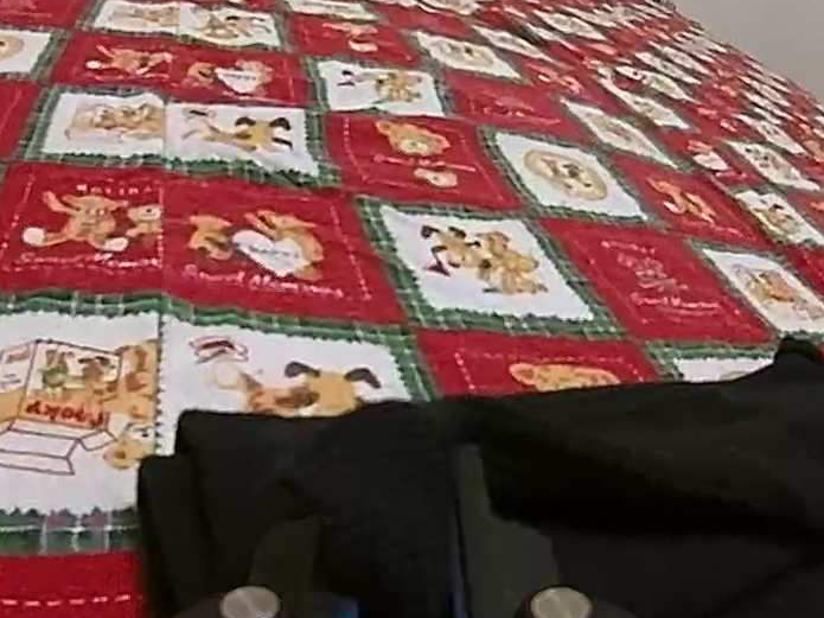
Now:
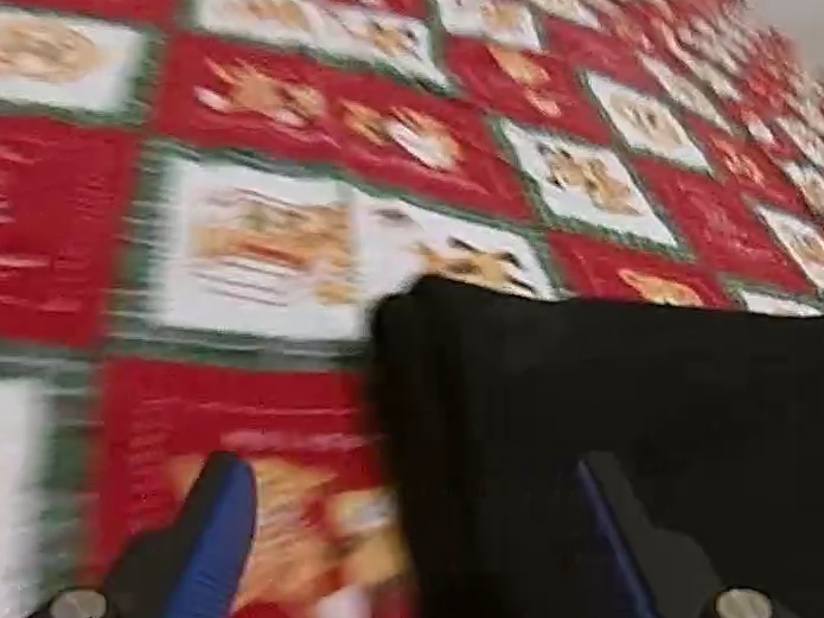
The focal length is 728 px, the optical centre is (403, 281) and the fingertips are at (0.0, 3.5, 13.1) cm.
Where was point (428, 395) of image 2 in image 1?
[193, 571]
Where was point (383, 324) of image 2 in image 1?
[144, 489]
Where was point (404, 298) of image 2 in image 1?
[170, 456]
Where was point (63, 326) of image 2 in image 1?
out of view
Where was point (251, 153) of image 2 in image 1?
[63, 295]
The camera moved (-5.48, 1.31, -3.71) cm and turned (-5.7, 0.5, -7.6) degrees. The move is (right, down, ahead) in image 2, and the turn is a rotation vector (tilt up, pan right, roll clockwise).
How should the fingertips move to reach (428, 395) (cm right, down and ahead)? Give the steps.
In image 1: (193, 571)
Lens distortion: significant, but it mostly cancels in the depth
With the camera's turn undone = (193, 571) rotated by (5.7, -0.5, 7.6) degrees = (162, 461)
Disparity in x = 162 - 428 = -266 px
Pixels from centre = 162 - 403 = -241 px
Depth = (focal length × move right - pixels from centre × move ahead) / disparity = (728 × (-5.48) - (-241) × (-3.71)) / (-266) = (-3989.44 - 894.11) / (-266) = -4883.55 / (-266) = 18.4 cm
Right of the camera = (x - centre x) × depth / focal length = (428 - 403) × 18.4 / 728 = 0.6 cm
Down from the camera = (y - centre y) × depth / focal length = (395 - 281) × 18.4 / 728 = 2.9 cm
From the fingertips = (right, down, depth) - fingertips = (0.6, 2.9, 18.4) - (0.0, 3.5, 13.1) = (0.6, -0.6, 5.3) cm
Between the fingers? no
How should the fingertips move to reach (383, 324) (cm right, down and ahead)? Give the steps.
In image 1: (144, 489)
Lens distortion: significant, but it mostly cancels in the depth
With the camera's turn undone = (144, 489) rotated by (5.7, -0.5, 7.6) degrees = (122, 378)
Disparity in x = 122 - 383 = -261 px
Pixels from centre = 122 - 403 = -281 px
Depth = (focal length × move right - pixels from centre × move ahead) / disparity = (728 × (-5.48) - (-281) × (-3.71)) / (-261) = (-3989.44 - 1042.51) / (-261) = -5031.95 / (-261) = 19.3 cm
Right of the camera = (x - centre x) × depth / focal length = (383 - 403) × 19.3 / 728 = -0.5 cm
Down from the camera = (y - centre y) × depth / focal length = (324 - 281) × 19.3 / 728 = 1.1 cm
From the fingertips = (right, down, depth) - fingertips = (-0.5, 1.1, 19.3) - (0.0, 3.5, 13.1) = (-0.5, -2.4, 6.2) cm
Between the fingers? no
